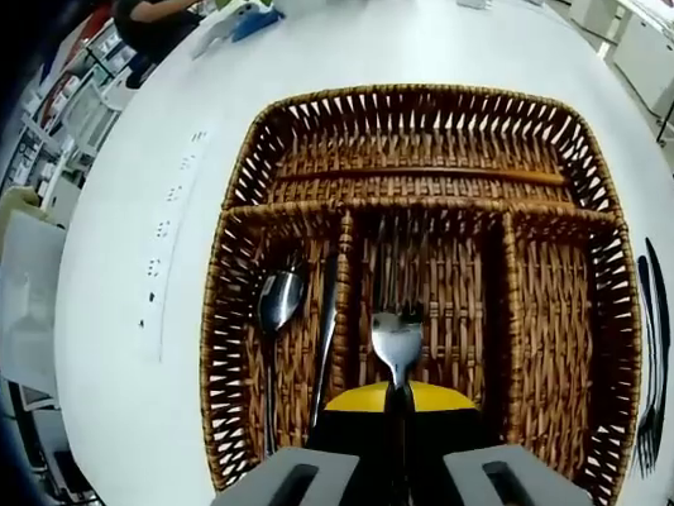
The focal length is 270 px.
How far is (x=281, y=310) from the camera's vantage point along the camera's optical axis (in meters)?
0.168

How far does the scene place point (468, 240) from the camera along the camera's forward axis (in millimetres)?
154

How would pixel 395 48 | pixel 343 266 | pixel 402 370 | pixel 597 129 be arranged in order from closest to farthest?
1. pixel 402 370
2. pixel 343 266
3. pixel 597 129
4. pixel 395 48

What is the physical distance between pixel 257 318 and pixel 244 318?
1.0 cm

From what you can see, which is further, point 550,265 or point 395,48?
point 395,48

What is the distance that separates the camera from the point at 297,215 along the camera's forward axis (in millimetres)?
152

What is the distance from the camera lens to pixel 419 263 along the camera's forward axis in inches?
6.17

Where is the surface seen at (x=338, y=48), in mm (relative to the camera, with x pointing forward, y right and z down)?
(279, -14, -271)

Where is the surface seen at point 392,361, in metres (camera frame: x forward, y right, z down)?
(0.111, 0.024, 0.049)

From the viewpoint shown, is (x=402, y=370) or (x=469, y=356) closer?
(x=402, y=370)

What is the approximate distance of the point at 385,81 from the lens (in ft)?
0.761

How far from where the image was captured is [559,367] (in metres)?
0.113

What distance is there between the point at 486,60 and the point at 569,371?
0.329m

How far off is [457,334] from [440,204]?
0.077 meters

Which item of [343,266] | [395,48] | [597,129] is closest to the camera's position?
[343,266]

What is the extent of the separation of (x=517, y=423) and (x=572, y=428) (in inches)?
3.09

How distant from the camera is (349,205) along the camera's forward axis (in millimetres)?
137

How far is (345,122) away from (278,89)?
5.65 inches

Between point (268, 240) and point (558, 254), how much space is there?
202mm

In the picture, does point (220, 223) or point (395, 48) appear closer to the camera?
point (220, 223)

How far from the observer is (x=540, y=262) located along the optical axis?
0.137m

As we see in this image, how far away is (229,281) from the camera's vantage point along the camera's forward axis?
0.161 meters

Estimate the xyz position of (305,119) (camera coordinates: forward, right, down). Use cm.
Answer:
(19.7, -3.0, -10.8)
